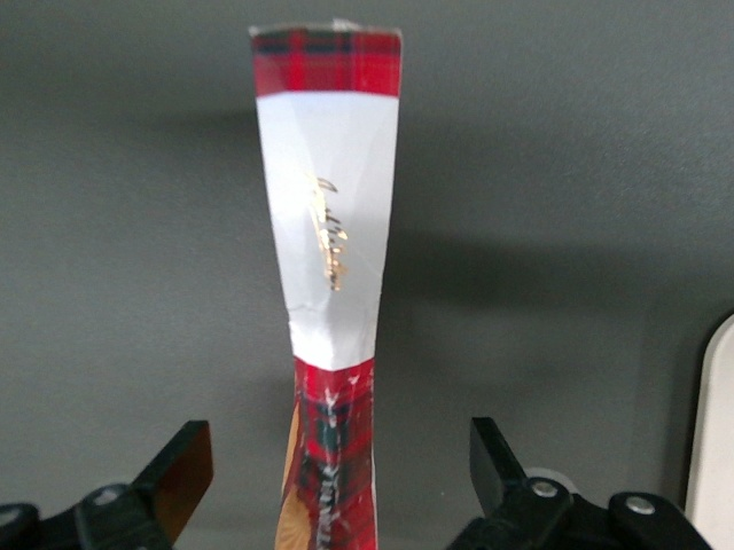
How far am I from the red cookie box at pixel (329, 275), measured at the fingertips in cm?
7
